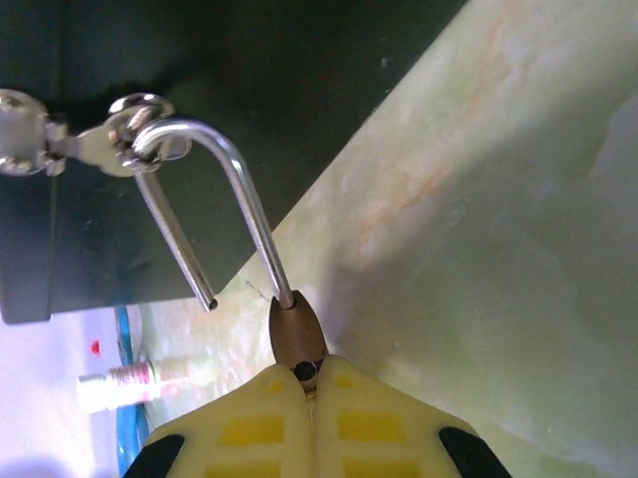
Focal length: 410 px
Would moving the hasp rightward in the camera view bring it horizontally closer to the silver shackle?
=> Yes
A crop window starts centred on the image; to move it farther from the hasp, should it slide left or right?
=> Right
